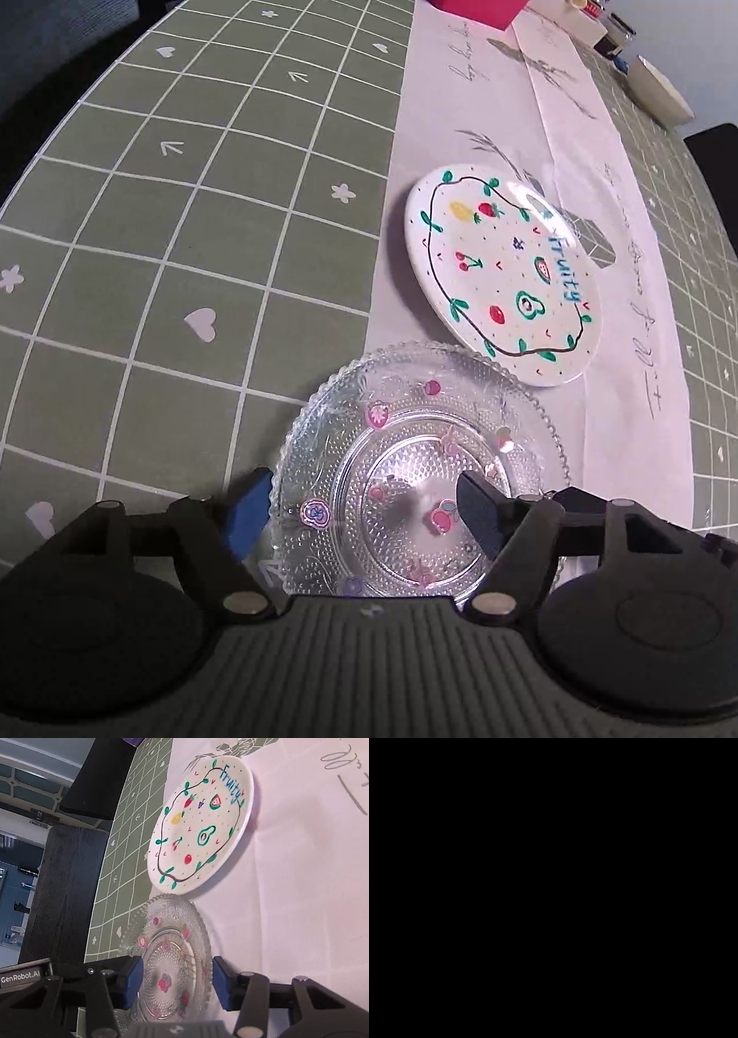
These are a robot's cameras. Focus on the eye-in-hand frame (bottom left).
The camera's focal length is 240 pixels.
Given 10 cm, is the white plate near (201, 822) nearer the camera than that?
No
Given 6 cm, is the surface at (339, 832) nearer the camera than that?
No
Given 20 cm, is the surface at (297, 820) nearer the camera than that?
Yes
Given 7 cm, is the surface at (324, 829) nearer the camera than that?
No
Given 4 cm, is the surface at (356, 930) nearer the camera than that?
No
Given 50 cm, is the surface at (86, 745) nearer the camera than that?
No
